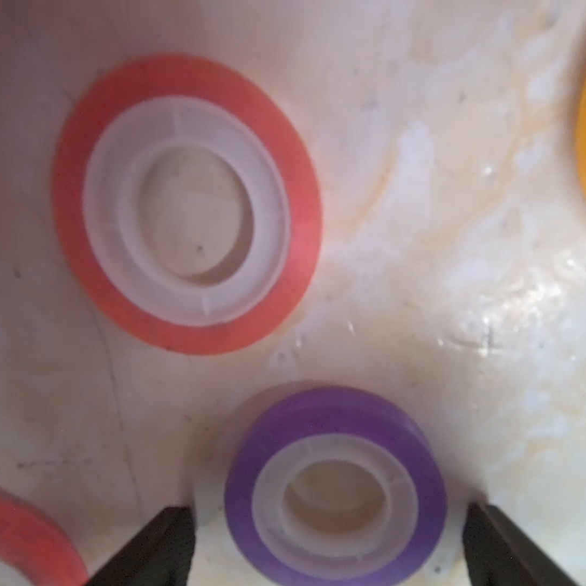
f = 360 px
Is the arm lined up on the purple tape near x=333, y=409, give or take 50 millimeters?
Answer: yes
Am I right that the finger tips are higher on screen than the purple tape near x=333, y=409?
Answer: No.
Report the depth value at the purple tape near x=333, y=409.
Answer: Looks like 83 millimeters.
